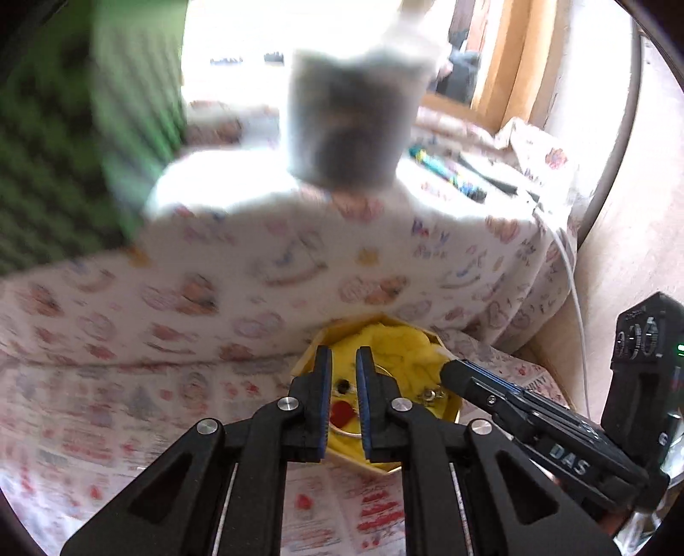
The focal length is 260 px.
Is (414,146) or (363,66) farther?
(414,146)

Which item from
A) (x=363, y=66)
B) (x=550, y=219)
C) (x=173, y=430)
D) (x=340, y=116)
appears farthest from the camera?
(x=550, y=219)

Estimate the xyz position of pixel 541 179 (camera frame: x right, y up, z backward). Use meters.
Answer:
(0.237, 0.125, -0.224)

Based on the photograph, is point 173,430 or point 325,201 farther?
point 173,430

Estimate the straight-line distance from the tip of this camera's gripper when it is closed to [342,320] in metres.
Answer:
0.07

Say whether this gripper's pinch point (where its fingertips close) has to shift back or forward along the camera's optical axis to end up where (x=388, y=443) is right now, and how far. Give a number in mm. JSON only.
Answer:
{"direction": "back", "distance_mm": 64}

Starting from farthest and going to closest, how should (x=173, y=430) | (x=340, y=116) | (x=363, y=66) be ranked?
(x=173, y=430), (x=340, y=116), (x=363, y=66)

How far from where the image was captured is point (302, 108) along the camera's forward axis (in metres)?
0.11

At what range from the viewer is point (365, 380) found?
9.4cm

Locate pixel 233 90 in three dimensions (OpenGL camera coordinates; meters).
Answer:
(-0.085, 0.155, -0.152)

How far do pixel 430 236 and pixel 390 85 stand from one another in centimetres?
9.0

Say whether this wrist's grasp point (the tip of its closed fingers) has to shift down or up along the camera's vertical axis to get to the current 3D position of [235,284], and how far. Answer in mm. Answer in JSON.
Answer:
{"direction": "up", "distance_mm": 36}

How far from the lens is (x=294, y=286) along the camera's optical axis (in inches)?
6.28

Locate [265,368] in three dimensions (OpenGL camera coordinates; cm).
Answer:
(-6.2, -6.8, -20.3)

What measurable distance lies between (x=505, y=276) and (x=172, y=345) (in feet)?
1.01

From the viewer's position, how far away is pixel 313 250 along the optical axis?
0.468 feet

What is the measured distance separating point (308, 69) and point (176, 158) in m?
0.11

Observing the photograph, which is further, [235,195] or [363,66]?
[235,195]

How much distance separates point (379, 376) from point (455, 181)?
0.15 meters

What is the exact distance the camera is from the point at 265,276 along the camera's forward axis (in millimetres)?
146

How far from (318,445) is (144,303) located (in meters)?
0.14

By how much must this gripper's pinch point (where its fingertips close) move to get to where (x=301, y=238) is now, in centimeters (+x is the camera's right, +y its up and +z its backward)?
(-2.0, 5.9, -0.4)

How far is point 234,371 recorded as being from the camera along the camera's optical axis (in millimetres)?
195

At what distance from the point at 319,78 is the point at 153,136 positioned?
0.09 m

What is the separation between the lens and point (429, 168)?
0.19 metres

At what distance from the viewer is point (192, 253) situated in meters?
0.12

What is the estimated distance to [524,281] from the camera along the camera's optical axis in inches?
8.47
